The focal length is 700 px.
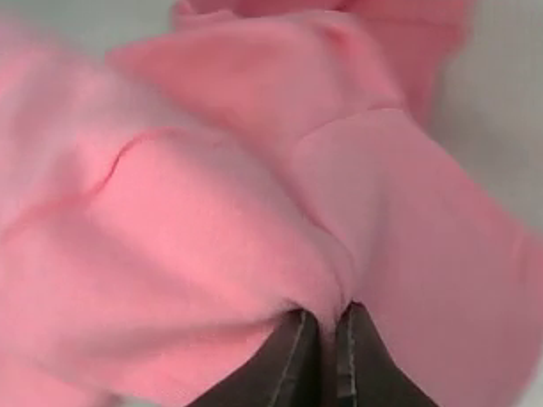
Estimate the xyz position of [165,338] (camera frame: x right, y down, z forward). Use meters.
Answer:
(-0.024, 0.031, 0.163)

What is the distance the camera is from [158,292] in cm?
16.4

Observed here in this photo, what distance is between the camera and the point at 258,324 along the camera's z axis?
0.150m

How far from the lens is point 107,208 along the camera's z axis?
17.6 cm

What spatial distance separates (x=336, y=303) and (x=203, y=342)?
0.033m

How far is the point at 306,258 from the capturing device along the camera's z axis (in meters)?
0.151

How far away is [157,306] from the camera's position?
0.536 feet

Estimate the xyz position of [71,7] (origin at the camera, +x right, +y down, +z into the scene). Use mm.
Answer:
(-166, -164, 618)

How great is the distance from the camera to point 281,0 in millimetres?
474

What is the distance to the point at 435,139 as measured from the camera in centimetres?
44.0

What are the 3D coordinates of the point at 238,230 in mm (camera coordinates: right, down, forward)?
(-7, 6, 156)

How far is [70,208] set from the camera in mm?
179

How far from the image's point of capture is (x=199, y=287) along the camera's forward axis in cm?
15.9
